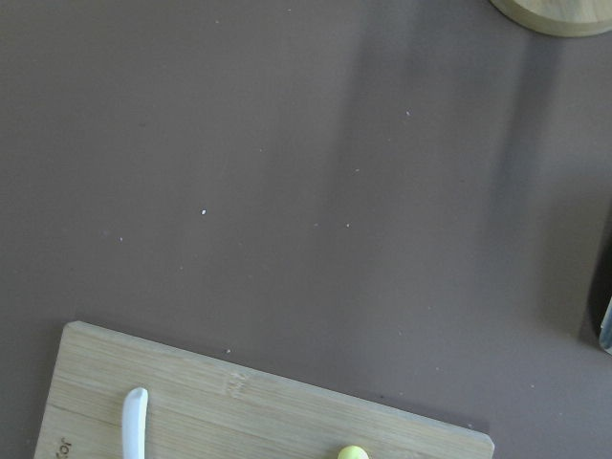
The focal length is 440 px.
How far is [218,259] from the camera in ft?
1.14

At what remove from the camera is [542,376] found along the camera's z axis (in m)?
0.32

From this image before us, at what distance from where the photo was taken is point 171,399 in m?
0.33

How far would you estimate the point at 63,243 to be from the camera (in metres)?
0.36

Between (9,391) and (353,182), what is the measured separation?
1.088ft

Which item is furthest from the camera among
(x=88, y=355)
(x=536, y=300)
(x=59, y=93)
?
(x=59, y=93)

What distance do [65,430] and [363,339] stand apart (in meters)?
0.24

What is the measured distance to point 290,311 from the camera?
13.38 inches

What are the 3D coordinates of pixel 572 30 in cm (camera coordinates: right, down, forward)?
(19.1, -14.3, 31.8)

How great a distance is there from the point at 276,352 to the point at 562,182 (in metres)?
0.25

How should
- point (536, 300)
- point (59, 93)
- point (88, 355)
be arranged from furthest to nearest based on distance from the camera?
point (59, 93) > point (88, 355) > point (536, 300)

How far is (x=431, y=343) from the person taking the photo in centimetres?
32.6

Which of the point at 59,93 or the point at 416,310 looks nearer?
the point at 416,310

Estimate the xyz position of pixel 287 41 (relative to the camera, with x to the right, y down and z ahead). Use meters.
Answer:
(-0.016, -0.147, 0.348)

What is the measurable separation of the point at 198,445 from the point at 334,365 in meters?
0.12

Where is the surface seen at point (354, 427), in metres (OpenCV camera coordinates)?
(0.033, 0.142, 0.314)

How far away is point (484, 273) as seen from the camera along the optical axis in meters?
0.32

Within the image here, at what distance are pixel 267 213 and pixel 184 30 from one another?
6.51 inches

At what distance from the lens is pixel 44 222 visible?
0.37 m

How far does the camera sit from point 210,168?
1.155 ft

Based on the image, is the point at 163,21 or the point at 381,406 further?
the point at 163,21

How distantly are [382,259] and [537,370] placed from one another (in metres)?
0.14
